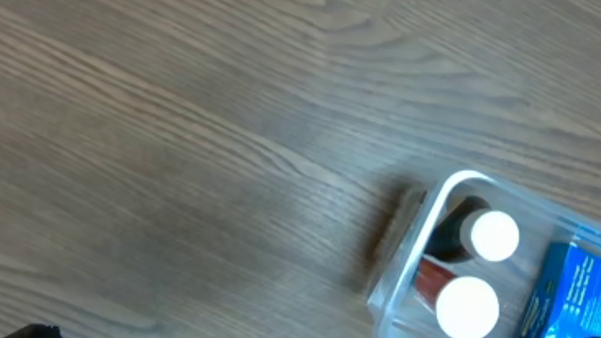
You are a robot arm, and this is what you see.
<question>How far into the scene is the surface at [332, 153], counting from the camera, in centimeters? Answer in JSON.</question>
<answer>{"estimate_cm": 41.7}</answer>
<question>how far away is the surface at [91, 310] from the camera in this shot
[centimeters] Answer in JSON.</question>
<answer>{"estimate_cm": 40.1}</answer>
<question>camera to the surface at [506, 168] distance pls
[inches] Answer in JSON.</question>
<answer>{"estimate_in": 16.9}</answer>
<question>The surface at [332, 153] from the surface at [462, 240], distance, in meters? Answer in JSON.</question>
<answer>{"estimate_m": 0.136}</answer>
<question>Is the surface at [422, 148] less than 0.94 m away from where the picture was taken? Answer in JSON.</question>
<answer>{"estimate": true}</answer>
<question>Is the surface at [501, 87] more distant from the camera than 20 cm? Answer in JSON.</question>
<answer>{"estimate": true}</answer>
